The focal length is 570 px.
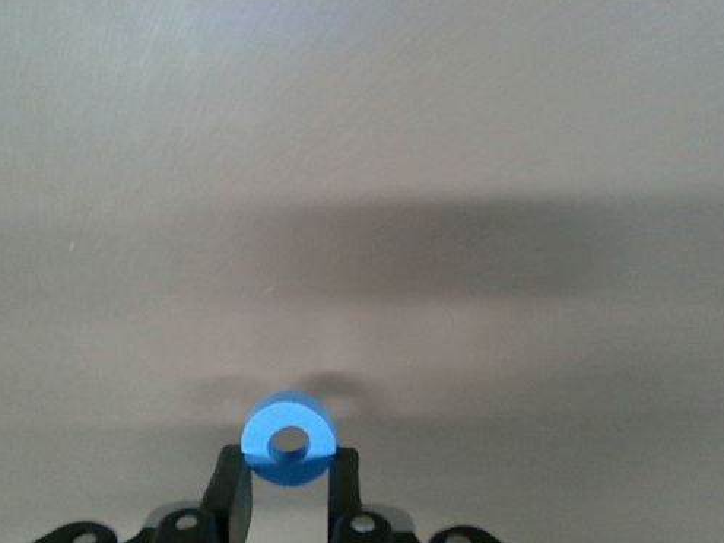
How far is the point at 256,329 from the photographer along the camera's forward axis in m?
0.175

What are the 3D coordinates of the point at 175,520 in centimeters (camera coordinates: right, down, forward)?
(-3.9, 5.2, 11.6)

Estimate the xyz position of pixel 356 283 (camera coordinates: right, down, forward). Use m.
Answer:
(-0.002, 0.004, 0.173)

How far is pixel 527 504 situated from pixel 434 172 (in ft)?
0.384

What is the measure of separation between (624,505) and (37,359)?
20.2 cm

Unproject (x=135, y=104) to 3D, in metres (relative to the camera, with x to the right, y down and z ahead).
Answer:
(-0.065, -0.048, 0.158)

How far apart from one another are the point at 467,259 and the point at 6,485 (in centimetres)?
17.4

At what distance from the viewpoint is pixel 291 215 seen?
16.7 centimetres

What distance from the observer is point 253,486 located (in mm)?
189

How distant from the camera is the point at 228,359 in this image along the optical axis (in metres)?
0.177

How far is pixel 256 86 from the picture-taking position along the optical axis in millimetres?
158

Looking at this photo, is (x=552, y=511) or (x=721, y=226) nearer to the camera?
(x=721, y=226)

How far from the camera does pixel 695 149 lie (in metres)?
0.167

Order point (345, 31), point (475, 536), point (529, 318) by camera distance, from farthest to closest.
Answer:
point (529, 318) > point (345, 31) > point (475, 536)

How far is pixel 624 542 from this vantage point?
0.199m

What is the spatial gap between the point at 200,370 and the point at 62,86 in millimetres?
94

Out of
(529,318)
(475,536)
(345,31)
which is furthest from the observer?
(529,318)

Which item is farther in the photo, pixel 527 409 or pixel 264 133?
pixel 527 409

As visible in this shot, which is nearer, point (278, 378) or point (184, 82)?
point (184, 82)

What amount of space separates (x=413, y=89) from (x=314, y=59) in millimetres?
29

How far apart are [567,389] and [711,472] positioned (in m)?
0.060

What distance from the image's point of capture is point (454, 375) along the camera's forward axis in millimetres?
181

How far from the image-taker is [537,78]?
0.160 m
